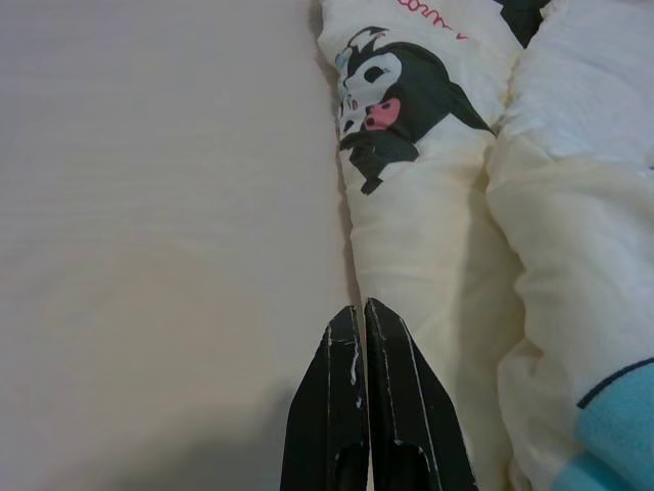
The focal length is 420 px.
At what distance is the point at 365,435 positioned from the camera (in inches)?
2.73

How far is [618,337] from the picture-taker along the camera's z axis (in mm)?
141

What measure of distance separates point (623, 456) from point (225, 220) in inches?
10.79

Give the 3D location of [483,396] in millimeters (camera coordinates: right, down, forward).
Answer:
(73, 71, 194)

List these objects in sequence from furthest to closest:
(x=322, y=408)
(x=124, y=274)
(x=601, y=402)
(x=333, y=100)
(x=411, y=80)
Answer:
(x=333, y=100) > (x=411, y=80) > (x=124, y=274) > (x=601, y=402) > (x=322, y=408)

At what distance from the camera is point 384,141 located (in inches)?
13.37

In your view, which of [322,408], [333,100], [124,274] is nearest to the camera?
[322,408]

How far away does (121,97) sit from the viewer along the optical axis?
16.14 inches

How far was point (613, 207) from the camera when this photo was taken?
17.8 centimetres

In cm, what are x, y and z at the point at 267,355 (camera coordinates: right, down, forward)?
(-3.7, 6.6, 24.8)

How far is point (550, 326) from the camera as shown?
0.17 meters

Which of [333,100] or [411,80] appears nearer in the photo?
[411,80]

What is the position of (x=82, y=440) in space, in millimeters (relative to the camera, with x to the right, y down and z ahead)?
(-121, 95, 201)

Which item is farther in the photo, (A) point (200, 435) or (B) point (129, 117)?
(B) point (129, 117)

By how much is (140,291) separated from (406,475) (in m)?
0.24

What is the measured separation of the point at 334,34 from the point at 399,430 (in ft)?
1.61

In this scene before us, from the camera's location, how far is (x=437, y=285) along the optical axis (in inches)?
9.24

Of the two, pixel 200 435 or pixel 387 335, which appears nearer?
pixel 387 335

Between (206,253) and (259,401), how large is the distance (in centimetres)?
11.7

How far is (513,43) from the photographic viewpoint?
0.54m

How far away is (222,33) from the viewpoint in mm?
532

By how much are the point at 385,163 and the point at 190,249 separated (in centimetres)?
15.7

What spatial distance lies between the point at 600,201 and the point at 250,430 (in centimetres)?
20.4
